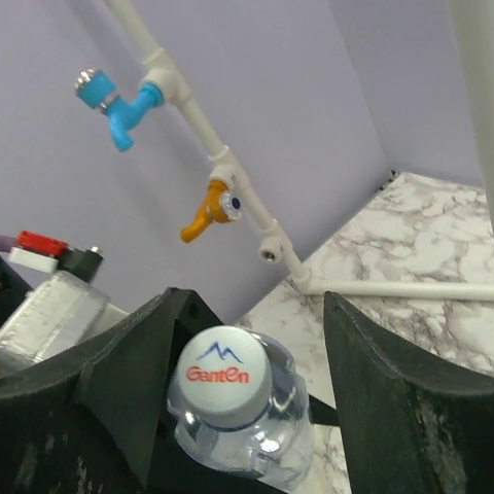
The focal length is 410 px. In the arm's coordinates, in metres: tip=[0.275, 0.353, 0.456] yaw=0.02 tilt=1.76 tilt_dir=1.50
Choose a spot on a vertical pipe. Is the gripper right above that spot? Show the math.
Vertical pipe: at (484, 25)
Where the gripper would land: (297, 373)
Offset right in the image ≈ 0.124 m
Offset up in the image ≈ 0.086 m
Image right, in the arm's axes = (cos(yaw), sin(yaw)) = (cos(0.02), sin(0.02)) = (1.000, 0.020)
Image up, in the arm's axes = (-sin(yaw), cos(yaw)) = (-0.020, 1.000)
Move = offset right * image right + offset up * image up = 0.124 * (1.000, 0.020) + 0.086 * (-0.020, 1.000) = (0.122, 0.088) m
Goal = tip + move = (0.275, 0.353) + (0.122, 0.088) = (0.397, 0.441) m
Length of the move = sqrt(0.122^2 + 0.088^2) = 0.150 m
Lined up (within 0.02 m)? 0.150 >= 0.02, so no
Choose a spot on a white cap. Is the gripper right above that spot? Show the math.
White cap: at (223, 367)
Where the gripper would land: (297, 373)
Offset right in the image ≈ -0.011 m
Offset up in the image ≈ -0.022 m
Image right, in the arm's axes = (cos(yaw), sin(yaw)) = (cos(0.02), sin(0.02)) = (1.000, 0.020)
Image up, in the arm's axes = (-sin(yaw), cos(yaw)) = (-0.020, 1.000)
Move = offset right * image right + offset up * image up = -0.011 * (1.000, 0.020) + (-0.022) * (-0.020, 1.000) = (-0.011, -0.022) m
Goal = tip + move = (0.275, 0.353) + (-0.011, -0.022) = (0.264, 0.331) m
Length of the move = sqrt((-0.011)^2 + (-0.022)^2) = 0.025 m
Lined up (within 0.02 m)? 0.025 >= 0.02, so no
